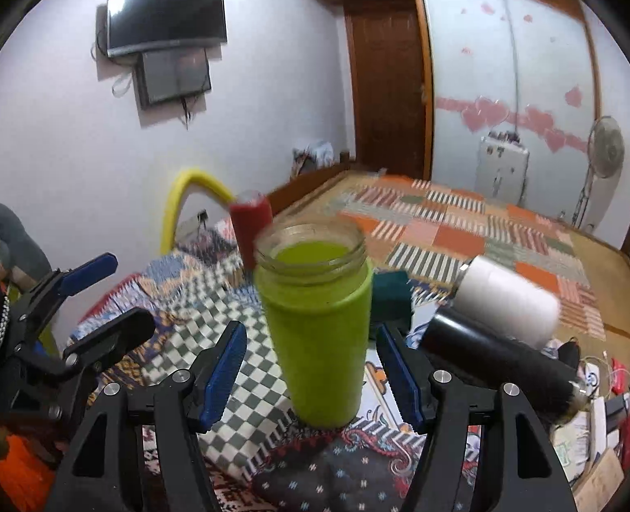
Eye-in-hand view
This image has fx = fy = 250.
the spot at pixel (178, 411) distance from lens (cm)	5
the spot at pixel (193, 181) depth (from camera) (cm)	121
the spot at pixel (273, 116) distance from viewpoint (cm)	161
